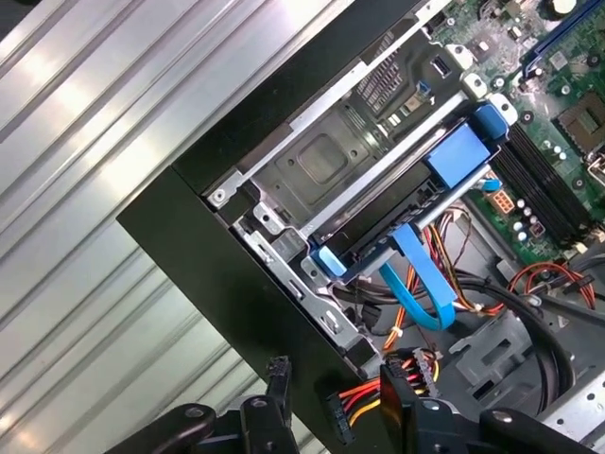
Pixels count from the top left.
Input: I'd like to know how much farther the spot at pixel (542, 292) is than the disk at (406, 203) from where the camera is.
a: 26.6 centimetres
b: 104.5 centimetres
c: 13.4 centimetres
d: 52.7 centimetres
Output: c
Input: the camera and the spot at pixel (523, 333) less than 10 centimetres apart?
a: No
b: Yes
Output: a
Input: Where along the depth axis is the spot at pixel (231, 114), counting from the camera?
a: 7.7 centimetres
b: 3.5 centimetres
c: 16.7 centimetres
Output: c
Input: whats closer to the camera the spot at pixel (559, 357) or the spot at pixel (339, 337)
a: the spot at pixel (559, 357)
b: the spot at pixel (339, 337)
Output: b
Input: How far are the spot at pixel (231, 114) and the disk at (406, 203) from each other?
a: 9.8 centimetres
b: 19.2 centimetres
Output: a
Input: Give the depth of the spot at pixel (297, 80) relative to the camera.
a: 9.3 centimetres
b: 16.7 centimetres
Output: b
